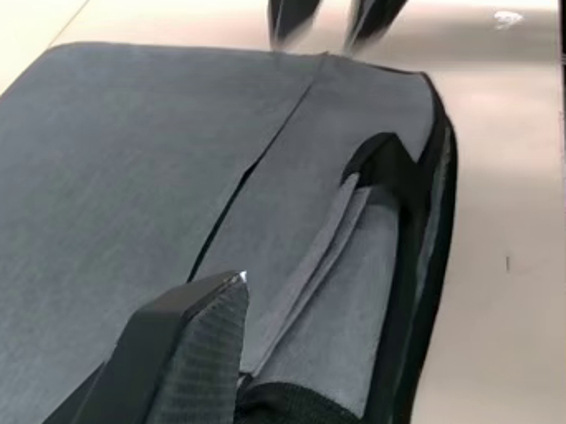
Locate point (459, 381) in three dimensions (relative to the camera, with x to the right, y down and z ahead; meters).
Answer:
(0.077, 0.074, 0.276)

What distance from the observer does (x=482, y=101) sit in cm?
40.1

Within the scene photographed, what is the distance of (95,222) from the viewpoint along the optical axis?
33.7 centimetres

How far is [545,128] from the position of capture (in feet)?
1.24

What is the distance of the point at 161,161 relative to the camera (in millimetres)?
362

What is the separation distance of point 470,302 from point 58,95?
0.920 feet

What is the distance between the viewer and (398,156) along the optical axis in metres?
0.34

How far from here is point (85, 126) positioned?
1.295 ft

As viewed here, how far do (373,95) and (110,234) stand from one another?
170 millimetres

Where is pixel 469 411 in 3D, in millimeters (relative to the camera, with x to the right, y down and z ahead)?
(78, 84, 266)

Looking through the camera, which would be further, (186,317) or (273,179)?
(273,179)

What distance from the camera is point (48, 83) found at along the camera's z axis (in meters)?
0.43

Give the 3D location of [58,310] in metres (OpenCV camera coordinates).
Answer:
(-0.098, 0.044, 0.301)

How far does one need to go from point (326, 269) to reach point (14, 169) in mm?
191

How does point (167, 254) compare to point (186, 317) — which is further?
point (167, 254)

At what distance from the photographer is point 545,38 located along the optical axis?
43.0cm

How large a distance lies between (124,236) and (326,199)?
0.325 ft

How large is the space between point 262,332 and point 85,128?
0.18 metres

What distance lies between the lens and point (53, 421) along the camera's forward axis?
0.07 m

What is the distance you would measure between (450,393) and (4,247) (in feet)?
0.73

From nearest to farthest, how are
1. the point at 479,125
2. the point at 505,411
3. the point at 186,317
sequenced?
1. the point at 186,317
2. the point at 505,411
3. the point at 479,125

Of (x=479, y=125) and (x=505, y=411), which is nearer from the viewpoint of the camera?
(x=505, y=411)

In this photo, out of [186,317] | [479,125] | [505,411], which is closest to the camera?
[186,317]
